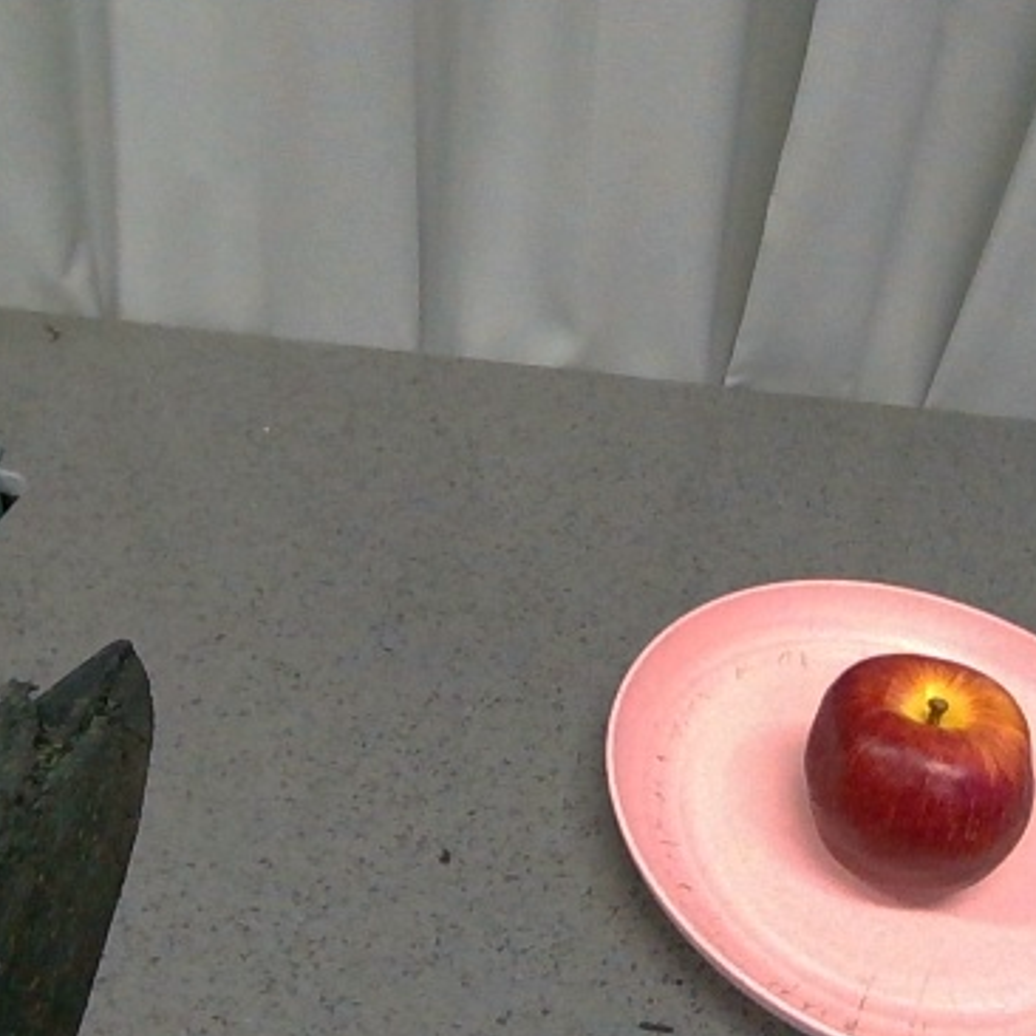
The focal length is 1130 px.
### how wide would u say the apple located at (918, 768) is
roughly 0.072 metres

